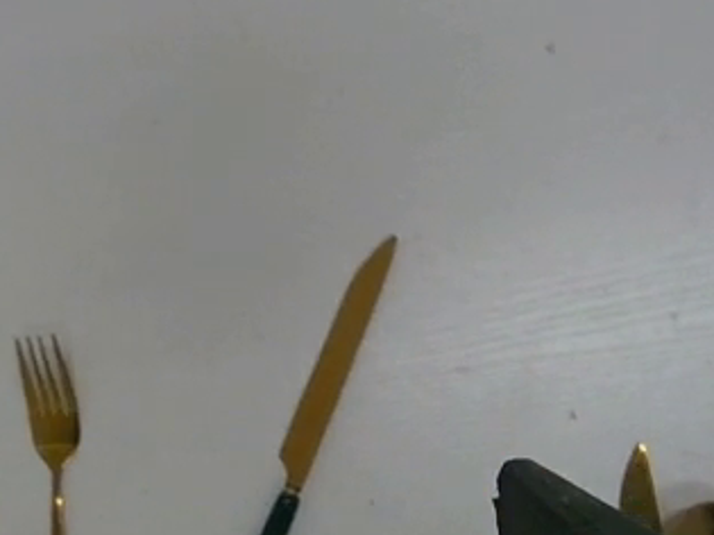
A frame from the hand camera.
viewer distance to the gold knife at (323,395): 37.3 cm
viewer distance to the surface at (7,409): 38.9 cm
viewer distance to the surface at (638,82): 38.8 cm
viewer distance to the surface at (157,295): 39.2 cm
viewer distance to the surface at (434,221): 38.5 cm
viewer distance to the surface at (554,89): 39.1 cm
